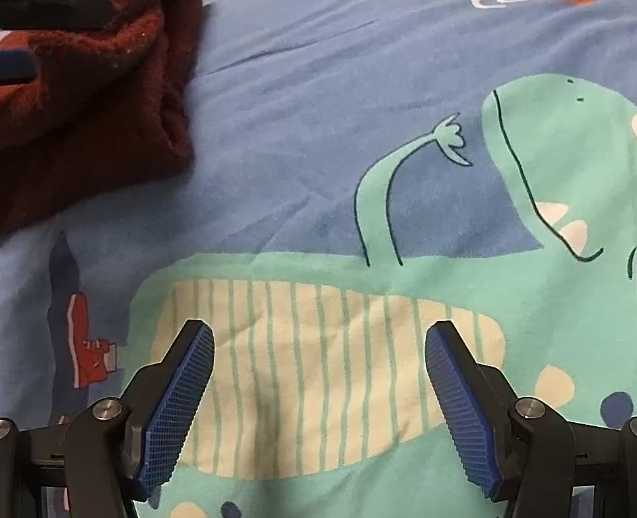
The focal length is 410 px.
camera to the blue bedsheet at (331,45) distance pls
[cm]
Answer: 23.0 centimetres
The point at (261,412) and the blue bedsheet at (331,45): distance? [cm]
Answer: 21.0 centimetres
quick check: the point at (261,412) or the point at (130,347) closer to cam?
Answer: the point at (261,412)
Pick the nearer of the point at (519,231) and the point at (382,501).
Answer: the point at (382,501)
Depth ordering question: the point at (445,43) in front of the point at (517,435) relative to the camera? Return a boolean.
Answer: false
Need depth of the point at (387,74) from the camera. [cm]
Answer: 20.2 centimetres
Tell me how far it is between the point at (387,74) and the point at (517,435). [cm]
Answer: 18.9 centimetres
